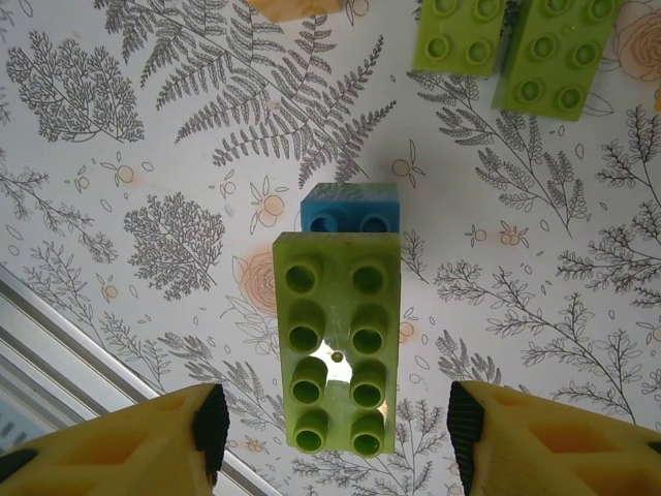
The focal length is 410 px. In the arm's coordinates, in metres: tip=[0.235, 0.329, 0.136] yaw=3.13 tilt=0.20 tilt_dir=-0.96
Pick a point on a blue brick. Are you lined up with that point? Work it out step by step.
Blue brick: at (336, 207)
Going straight down, the gripper lands at: (344, 364)
Error right in the picture: about -0.005 m
Error up in the picture: about 0.037 m
Picture right, in the arm's axes = (cos(yaw), sin(yaw)) = (cos(3.13), sin(3.13)) = (-1.000, 0.012)
Picture up, in the arm's axes = (-sin(yaw), cos(yaw)) = (-0.012, -1.000)
Move = error right * picture right + error up * picture up = -0.005 * (-1.000, 0.012) + 0.037 * (-0.012, -1.000) = (0.005, -0.037) m
New position = tip + move = (0.235, 0.329) + (0.005, -0.037) = (0.240, 0.292) m
Length of the move = sqrt(0.005^2 + (-0.037)^2) = 0.037 m
Lined up (within 0.02 m)? 0.037 >= 0.02, so no
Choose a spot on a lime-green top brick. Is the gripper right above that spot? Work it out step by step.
Lime-green top brick: at (460, 30)
Going straight down, the gripper lands at: (344, 364)
Error right in the picture: about 0.039 m
Error up in the picture: about 0.098 m
Picture right, in the arm's axes = (cos(yaw), sin(yaw)) = (cos(3.13), sin(3.13)) = (-1.000, 0.012)
Picture up, in the arm's axes = (-sin(yaw), cos(yaw)) = (-0.012, -1.000)
Move = error right * picture right + error up * picture up = 0.039 * (-1.000, 0.012) + 0.098 * (-0.012, -1.000) = (-0.040, -0.098) m
New position = tip + move = (0.235, 0.329) + (-0.040, -0.098) = (0.195, 0.231) m
Length of the move = sqrt((-0.040)^2 + (-0.098)^2) = 0.106 m
Lined up (within 0.02 m)? 0.106 >= 0.02, so no
